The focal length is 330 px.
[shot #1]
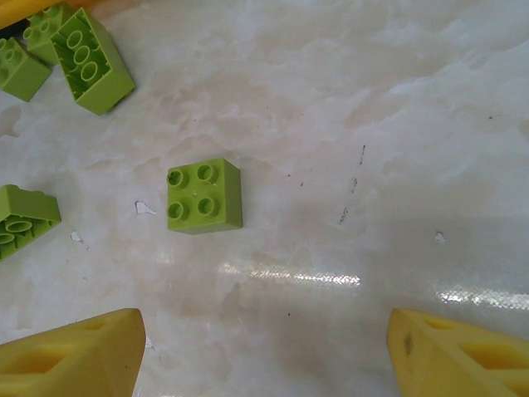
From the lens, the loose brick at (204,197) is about 0.148 meters away.
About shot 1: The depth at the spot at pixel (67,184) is 0.214 meters.
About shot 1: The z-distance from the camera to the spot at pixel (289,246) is 0.154 meters.
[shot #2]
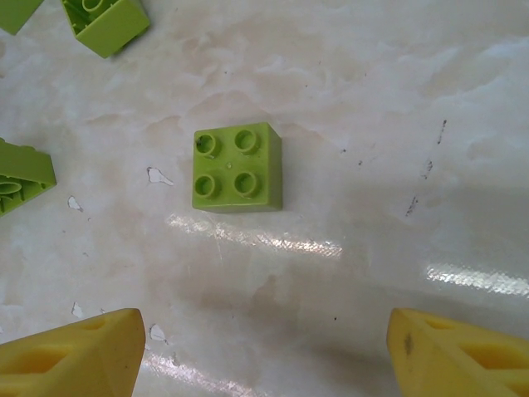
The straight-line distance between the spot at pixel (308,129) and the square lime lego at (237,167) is 0.036 meters.
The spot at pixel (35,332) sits 0.167 meters from the camera.
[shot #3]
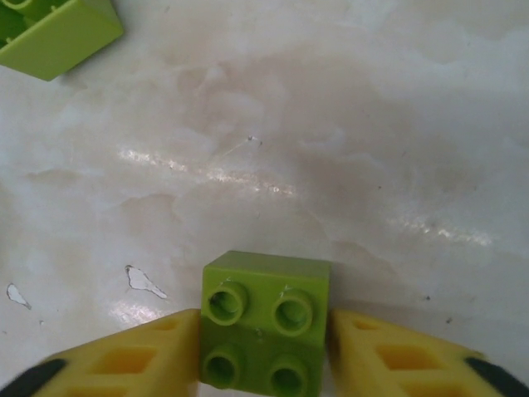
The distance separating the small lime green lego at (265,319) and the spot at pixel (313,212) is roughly 0.033 meters.
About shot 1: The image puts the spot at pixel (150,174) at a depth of 0.192 meters.
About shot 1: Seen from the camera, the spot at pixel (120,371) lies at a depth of 0.079 meters.
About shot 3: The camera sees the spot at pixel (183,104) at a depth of 0.102 meters.
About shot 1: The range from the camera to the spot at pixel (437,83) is 0.147 meters.
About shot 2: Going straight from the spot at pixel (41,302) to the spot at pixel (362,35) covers 0.202 meters.
